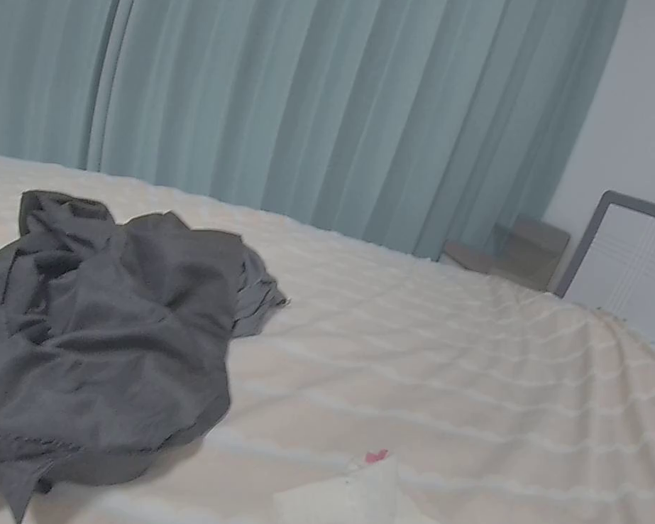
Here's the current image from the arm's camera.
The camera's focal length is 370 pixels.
Point column 644, row 466 — depth? (in centimeters)
32.5 cm.
Quick one: point column 553, row 255 or point column 641, row 225, which is farther out from the camera?
Point column 553, row 255.
Which is at a greater distance from the camera, point column 26, row 467 or point column 306, row 140?
Point column 306, row 140.
what depth is point column 521, row 159 at
(in centimeters)
141.3 cm.
the camera and point column 181, row 199 less than 39 cm apart? Reply YES or NO.
NO.
What's the distance between point column 553, row 255 and point column 26, row 467? (in centimeters)
148.1 cm.
